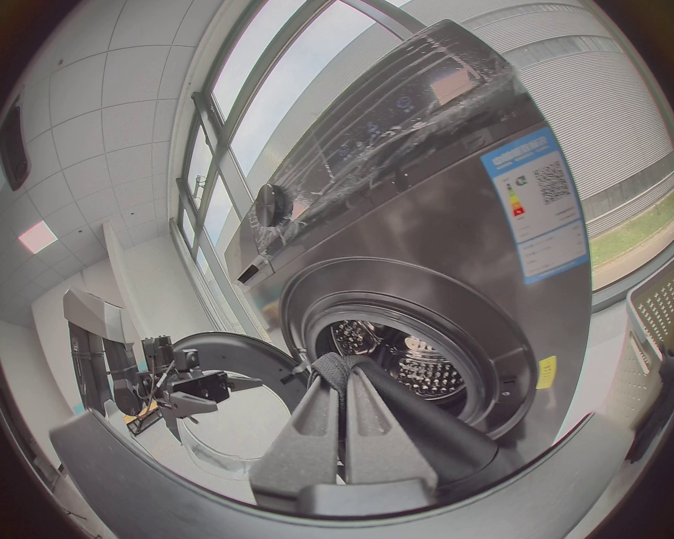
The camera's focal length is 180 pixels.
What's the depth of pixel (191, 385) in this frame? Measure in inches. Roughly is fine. 8
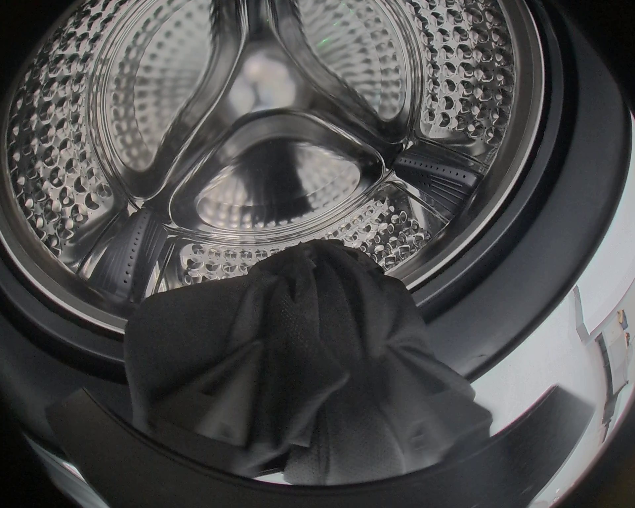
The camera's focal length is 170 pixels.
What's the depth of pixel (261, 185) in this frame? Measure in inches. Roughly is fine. 10
